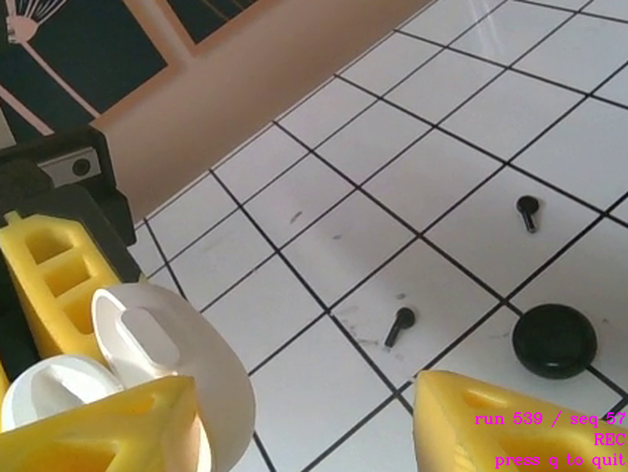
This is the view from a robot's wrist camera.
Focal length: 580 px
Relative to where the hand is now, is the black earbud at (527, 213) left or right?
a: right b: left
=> a
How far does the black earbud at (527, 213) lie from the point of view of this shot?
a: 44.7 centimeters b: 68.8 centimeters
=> a
